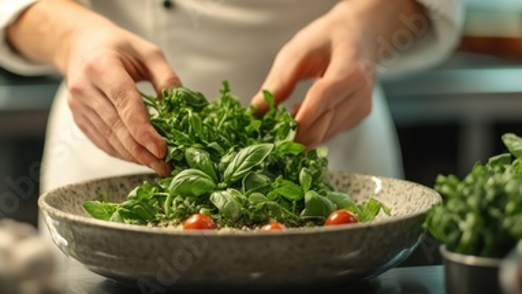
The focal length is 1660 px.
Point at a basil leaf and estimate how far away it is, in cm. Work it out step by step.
Pixel: (246, 162)
Edges: (223, 179), (272, 144)
Span in pixels = √((272 - 223)² + (179 - 144)²) = 60 px
True span ≈ 5.9 cm
Depth = focal length · true span / span in pixels = 1660 · 5.9 / 60 = 163.2 cm
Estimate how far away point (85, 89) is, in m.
1.781
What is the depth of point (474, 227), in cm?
134.9
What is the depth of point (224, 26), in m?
2.071
